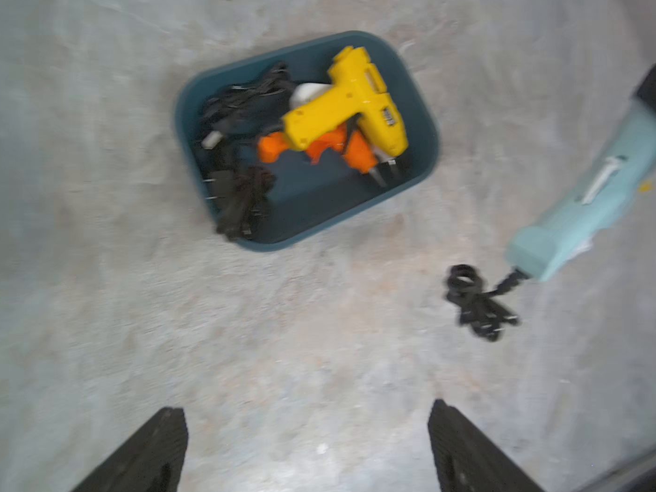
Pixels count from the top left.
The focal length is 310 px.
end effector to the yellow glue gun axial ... 28.2 cm
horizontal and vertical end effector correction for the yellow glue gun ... 4.9 cm to the right, 6.8 cm up
